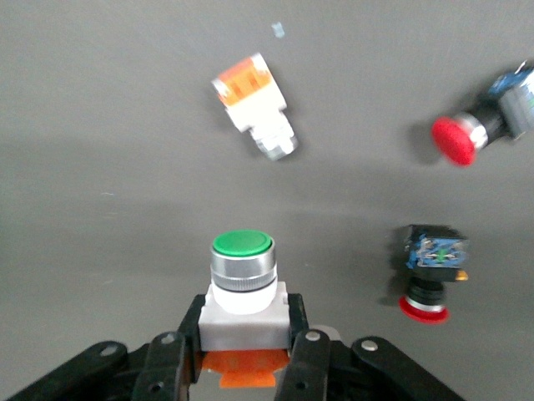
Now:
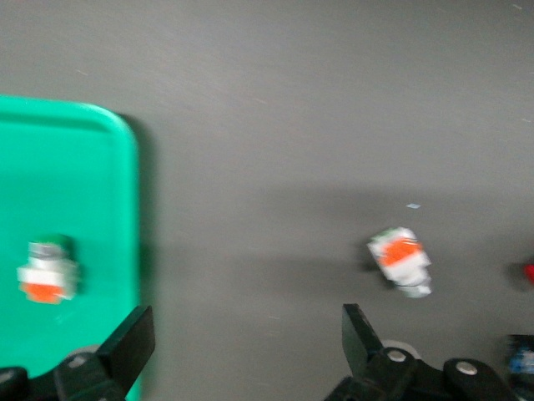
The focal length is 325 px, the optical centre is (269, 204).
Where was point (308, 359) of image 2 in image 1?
[159, 251]
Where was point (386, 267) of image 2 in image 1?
[229, 110]
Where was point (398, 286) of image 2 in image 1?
[265, 153]
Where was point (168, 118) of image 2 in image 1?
out of view
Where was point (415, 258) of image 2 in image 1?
[266, 95]
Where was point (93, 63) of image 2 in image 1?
out of view
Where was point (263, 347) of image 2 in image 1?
[100, 234]
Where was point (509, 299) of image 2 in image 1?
[411, 175]
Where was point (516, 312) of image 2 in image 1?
[420, 193]
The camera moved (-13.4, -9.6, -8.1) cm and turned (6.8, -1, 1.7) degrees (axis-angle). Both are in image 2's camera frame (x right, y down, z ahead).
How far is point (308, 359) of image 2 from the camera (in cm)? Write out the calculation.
Same point in image 1: (159, 251)
Lens distortion: small
Without the rotation = (159, 251) rotated by (-6.8, 1, -1.7) degrees = (165, 294)
Parallax in x = 165 - 308 = -143 px
Pixels from centre = 165 - 269 = -104 px
Depth = (focal length * move right - pixels from centre * move ahead) / parallax = (325 * (-13.4) - (-104) * (-8.1)) / (-143) = (-4355 - 842.4) / (-143) = -5197.4 / (-143) = 36.3 cm
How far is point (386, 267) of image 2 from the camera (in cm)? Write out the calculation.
Same point in image 1: (229, 110)
Lens distortion: small
Without the rotation = (229, 110) rotated by (-6.8, 1, -1.7) degrees = (234, 152)
Parallax in x = 234 - 386 = -152 px
Pixels from centre = 234 - 269 = -35 px
Depth = (focal length * move right - pixels from centre * move ahead) / parallax = (325 * (-13.4) - (-35) * (-8.1)) / (-152) = (-4355 - 283.5) / (-152) = -4638.5 / (-152) = 30.5 cm
